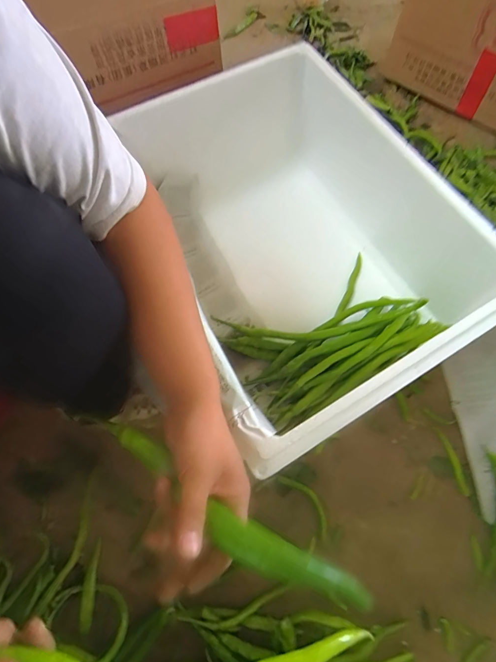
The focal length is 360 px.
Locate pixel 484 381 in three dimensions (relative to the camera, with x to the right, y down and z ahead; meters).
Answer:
(0.445, 0.095, 0.656)

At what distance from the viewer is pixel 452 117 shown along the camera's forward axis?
89.4 cm

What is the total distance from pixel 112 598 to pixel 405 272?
27.54 inches

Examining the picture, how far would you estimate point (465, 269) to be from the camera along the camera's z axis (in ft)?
1.717

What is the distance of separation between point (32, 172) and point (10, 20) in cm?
8.6

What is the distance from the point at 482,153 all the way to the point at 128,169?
876 millimetres

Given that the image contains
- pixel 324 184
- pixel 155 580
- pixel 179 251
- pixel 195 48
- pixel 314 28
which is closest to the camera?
pixel 179 251

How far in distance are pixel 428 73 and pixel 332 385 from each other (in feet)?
2.891

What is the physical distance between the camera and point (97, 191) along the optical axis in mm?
303

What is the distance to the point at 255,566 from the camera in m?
0.275

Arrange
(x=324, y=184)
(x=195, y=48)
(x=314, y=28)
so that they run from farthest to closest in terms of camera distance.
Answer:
1. (x=314, y=28)
2. (x=324, y=184)
3. (x=195, y=48)

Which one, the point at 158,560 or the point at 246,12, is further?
the point at 246,12

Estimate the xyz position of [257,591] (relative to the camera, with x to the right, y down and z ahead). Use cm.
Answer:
(1.6, 37.9, 54.8)

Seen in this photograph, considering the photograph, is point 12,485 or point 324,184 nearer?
point 12,485

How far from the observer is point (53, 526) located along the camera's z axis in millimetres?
582

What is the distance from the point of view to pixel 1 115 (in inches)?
8.85

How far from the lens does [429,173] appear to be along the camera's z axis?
0.488 metres

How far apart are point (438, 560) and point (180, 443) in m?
0.489

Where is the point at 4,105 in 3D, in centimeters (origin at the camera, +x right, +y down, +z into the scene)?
(-14.6, -13.6, 22.3)

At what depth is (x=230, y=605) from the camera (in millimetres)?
539

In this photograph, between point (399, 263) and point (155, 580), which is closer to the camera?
point (155, 580)

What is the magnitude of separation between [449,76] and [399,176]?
538 mm

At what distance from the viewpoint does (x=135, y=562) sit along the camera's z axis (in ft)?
1.851
